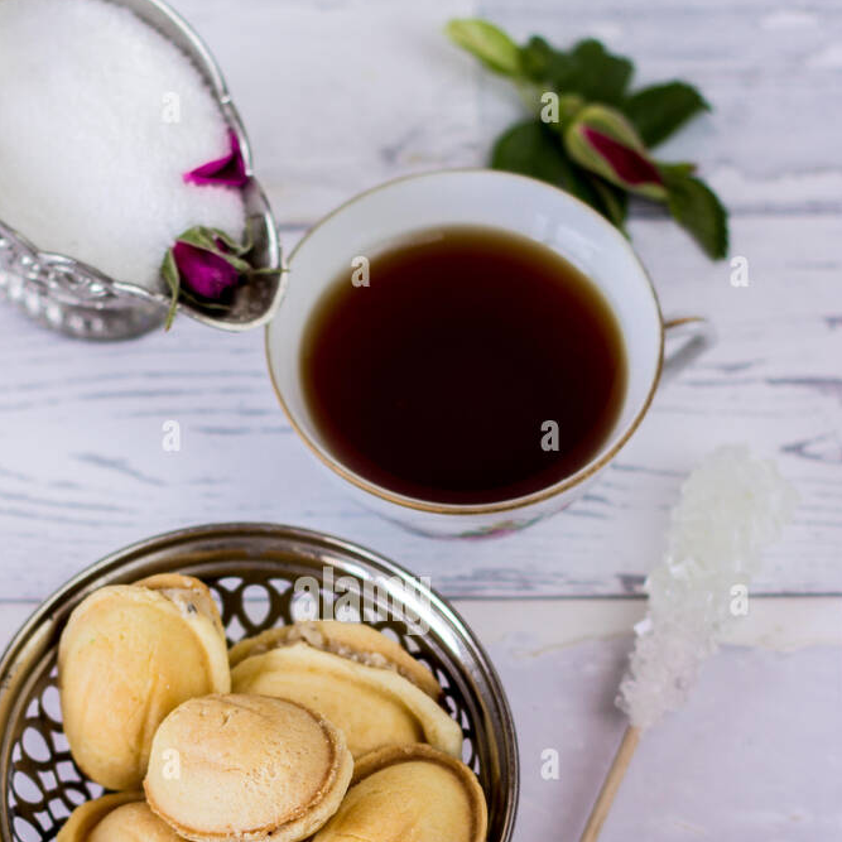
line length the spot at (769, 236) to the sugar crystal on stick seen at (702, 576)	10.3 centimeters
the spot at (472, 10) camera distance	58.9 centimeters
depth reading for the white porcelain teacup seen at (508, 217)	53.4 centimeters
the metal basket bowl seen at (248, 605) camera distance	54.2 centimeters
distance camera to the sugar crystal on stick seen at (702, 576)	52.9 centimeters
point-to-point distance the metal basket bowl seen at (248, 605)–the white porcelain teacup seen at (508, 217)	11.0 centimeters
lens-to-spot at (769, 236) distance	57.7 centimeters
